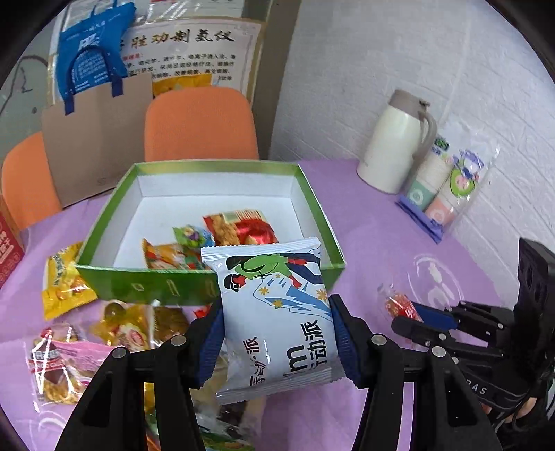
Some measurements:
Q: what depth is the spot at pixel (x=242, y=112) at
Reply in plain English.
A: Around 59.1cm.
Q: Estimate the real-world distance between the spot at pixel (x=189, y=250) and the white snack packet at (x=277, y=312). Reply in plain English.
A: ~17.1cm
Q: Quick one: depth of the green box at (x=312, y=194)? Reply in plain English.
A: About 28.2cm from the camera.
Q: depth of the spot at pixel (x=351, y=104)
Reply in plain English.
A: Somewhere near 56.6cm.
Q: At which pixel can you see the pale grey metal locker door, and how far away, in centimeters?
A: I don't see the pale grey metal locker door anywhere in the frame.
